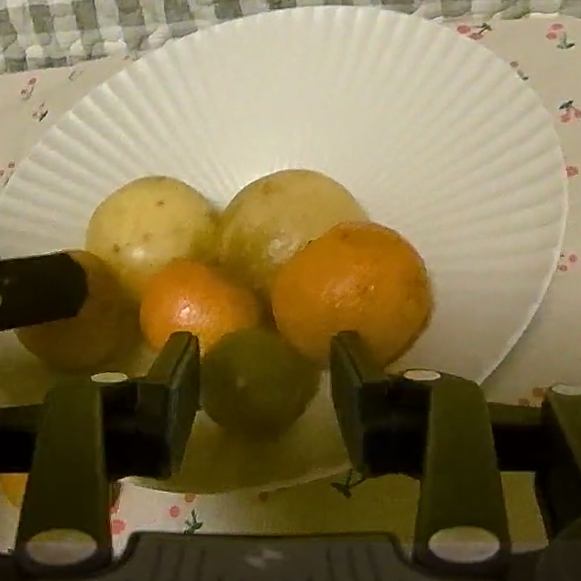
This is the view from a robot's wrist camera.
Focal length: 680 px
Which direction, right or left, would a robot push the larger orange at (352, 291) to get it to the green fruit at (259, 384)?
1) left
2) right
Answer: 1
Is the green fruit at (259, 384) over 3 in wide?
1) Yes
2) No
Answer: 2
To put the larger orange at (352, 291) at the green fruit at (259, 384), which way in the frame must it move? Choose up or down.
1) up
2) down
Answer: 2
